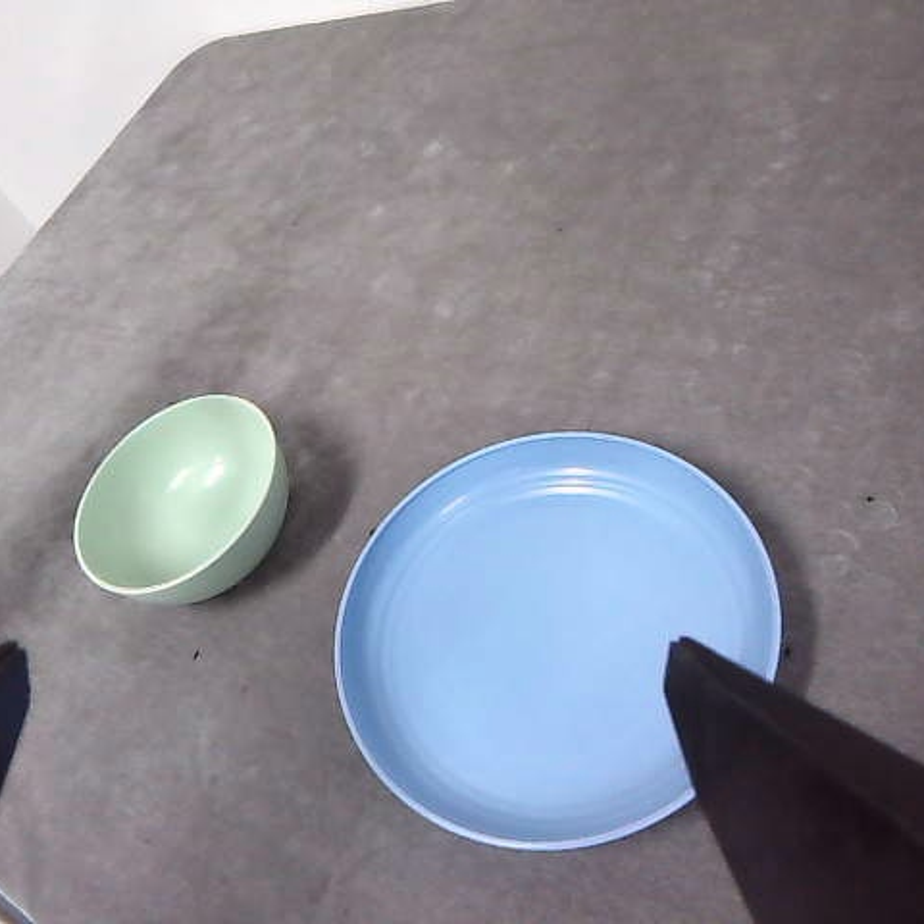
To tow the green bowl at (x=179, y=514) toward the nearer side edge of the picture, do you pull it left? Format: JSON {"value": "yes"}
If this photo were printed on thin paper and viewed from the back against a light, which side would the green bowl at (x=179, y=514) be on, left or right? Format: JSON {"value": "right"}
